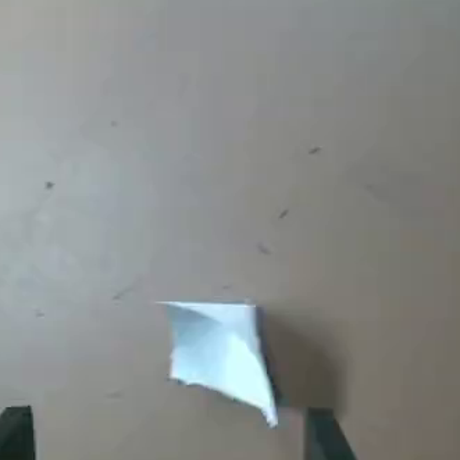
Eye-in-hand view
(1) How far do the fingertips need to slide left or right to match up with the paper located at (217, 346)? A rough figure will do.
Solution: Compared with the fingertips, the paper sits off to the side by 16 millimetres right.
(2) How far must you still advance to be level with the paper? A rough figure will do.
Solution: Counting only the direction the gripper points, the paper is ahead of the jaw tips by 111 millimetres.
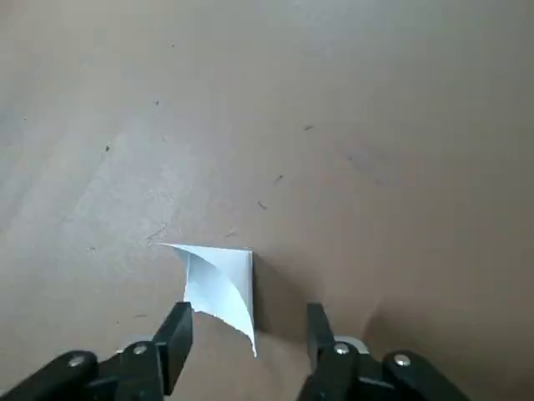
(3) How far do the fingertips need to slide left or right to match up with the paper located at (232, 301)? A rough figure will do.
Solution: Compared with the fingertips, the paper sits off to the side by 12 millimetres left.
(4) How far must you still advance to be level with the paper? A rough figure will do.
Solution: Counting only the direction the gripper points, the paper is ahead of the jaw tips by 31 millimetres.
